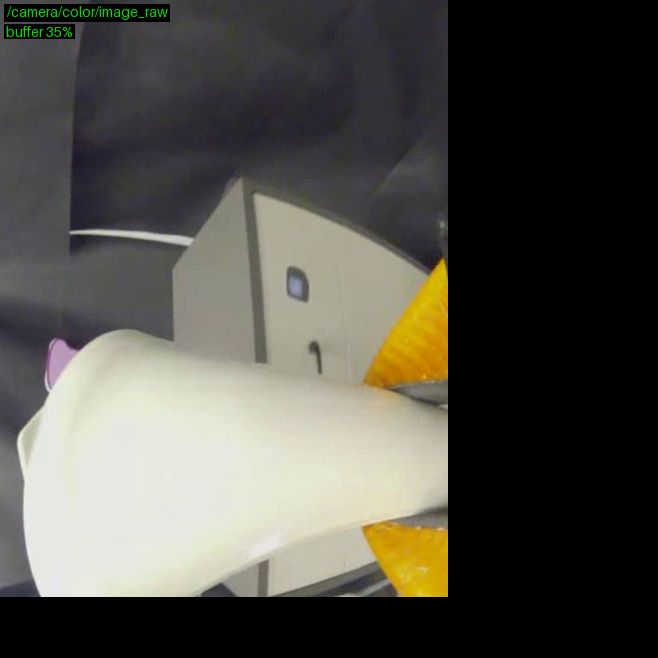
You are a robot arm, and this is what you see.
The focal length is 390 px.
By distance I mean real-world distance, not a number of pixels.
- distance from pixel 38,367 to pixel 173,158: 22.7 inches
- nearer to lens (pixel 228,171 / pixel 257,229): Pixel 257,229
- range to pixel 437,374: 3.5 inches
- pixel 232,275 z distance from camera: 21.8 inches
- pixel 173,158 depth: 31.4 inches
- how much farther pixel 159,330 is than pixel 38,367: 7.0 inches
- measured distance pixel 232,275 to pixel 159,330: 19.6 inches
